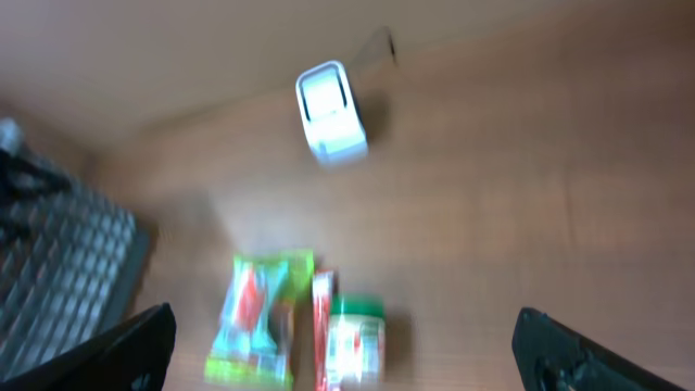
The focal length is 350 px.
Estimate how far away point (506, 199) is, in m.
0.444
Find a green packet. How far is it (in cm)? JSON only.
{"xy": [247, 362], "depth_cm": 46.3}
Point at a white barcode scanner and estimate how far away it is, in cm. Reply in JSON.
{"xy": [333, 129], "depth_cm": 54.9}
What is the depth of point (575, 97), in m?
0.470
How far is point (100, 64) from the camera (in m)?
0.710
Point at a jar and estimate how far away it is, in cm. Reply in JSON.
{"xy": [355, 343], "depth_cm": 37.3}
